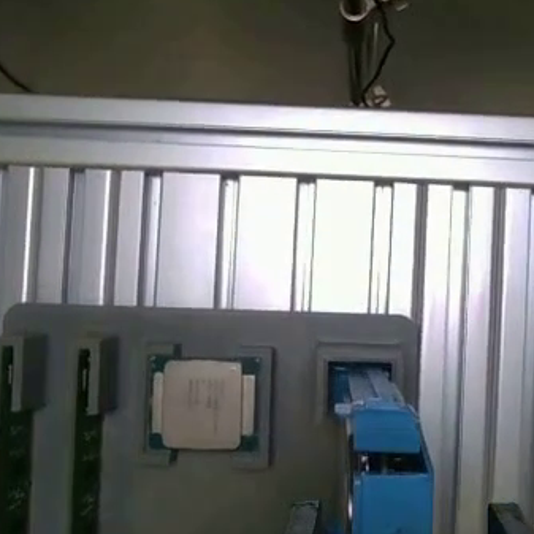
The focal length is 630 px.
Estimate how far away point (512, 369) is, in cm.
31.4
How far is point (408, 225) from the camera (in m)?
0.318
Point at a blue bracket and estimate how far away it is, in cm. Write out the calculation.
Position in the image: (393, 474)
Opposite edges: (352, 475), (431, 465)
Apparent size = √((431 − 352)² + (475 − 465)²) = 80 px
True size ≈ 2.0 cm
Depth = focal length × true size / apparent size = 630 × 2.0 / 80 = 15.8 cm
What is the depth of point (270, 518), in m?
0.302
